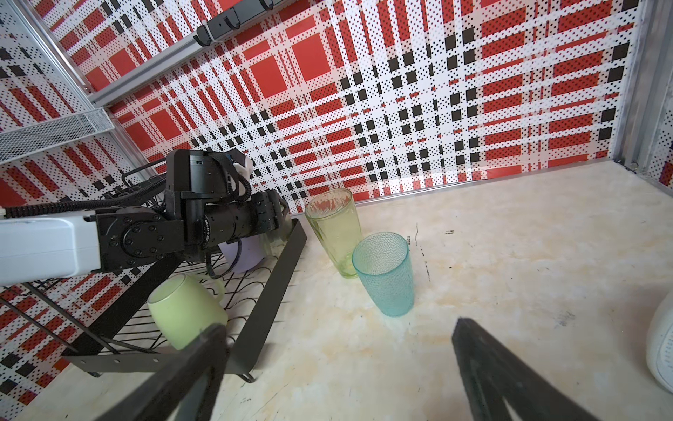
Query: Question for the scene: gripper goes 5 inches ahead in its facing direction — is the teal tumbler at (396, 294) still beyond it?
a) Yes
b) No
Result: a
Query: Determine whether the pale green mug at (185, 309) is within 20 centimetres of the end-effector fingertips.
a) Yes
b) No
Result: b
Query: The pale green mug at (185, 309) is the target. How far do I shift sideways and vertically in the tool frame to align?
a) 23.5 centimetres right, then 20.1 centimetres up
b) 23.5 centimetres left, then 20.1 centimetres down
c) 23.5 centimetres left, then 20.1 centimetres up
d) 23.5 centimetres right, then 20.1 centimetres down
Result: b
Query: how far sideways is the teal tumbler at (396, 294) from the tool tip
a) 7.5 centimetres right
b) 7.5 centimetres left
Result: a
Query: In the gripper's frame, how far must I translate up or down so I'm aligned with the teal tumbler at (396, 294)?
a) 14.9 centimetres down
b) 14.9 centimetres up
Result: a
